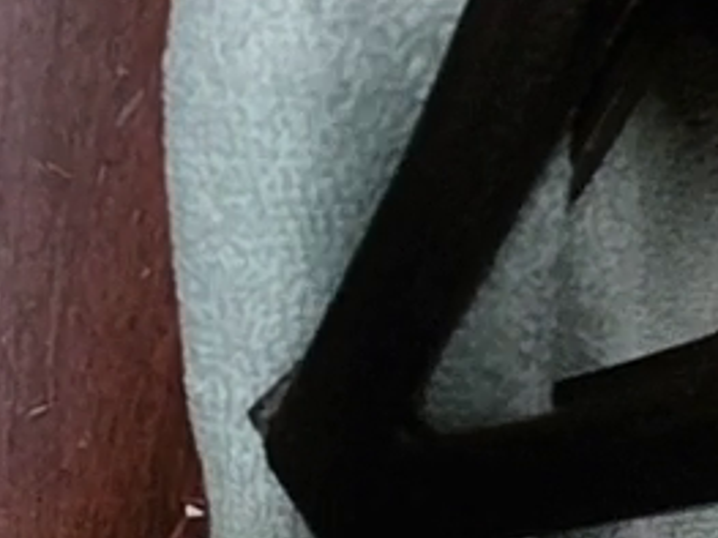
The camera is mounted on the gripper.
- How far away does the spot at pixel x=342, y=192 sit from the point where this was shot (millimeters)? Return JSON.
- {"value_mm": 86}
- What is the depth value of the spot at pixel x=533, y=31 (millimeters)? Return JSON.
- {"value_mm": 65}
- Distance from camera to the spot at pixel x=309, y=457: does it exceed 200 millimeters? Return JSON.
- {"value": false}
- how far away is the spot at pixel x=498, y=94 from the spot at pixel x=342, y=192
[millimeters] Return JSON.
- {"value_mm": 23}
